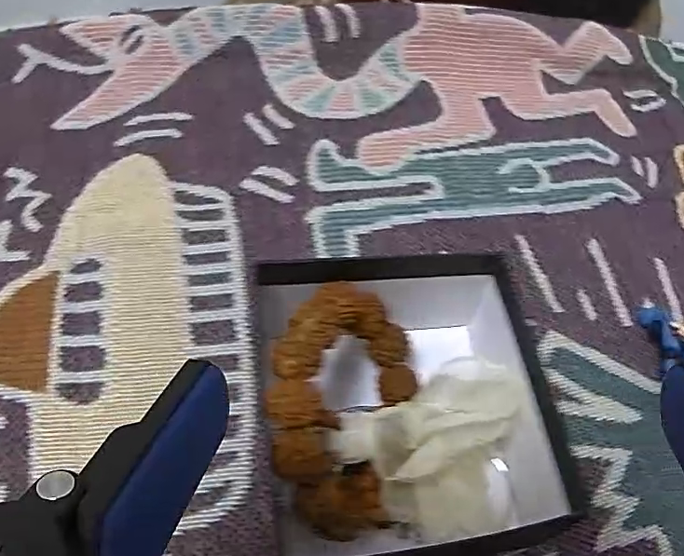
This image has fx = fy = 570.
**Question:** Compare the depth of the crumpled cream cloth at <446, 432> and the purple cartoon-patterned cloth at <157, 134>. Which is farther?
**Answer:** the purple cartoon-patterned cloth

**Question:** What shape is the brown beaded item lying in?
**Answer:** It is lying in a long oval loop.

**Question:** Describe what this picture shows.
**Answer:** A black-edged box with a white inside sits on a purple cloth with cartoon-like figures, holding a loop of brown beads and a crumpled cream piece of material, with dark blue and black gripper fingers at the edges.

**Question:** Camera distance of pixel <531, 214> (centimetres)?
**Answer:** 33.1 centimetres

**Question:** What's the distance from my viewpoint to pixel <205, 405> (centimetres)?
**Answer:** 11.1 centimetres

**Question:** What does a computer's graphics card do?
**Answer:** It produces the images that are shown on the screen.

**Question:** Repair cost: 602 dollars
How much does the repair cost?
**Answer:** The repair costs 602 dollars.

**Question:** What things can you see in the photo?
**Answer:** There is an open box holding a brown beaded loop and some crumpled cream material, a patterned cloth underneath, a small blue object at the right, and parts of a gripper.

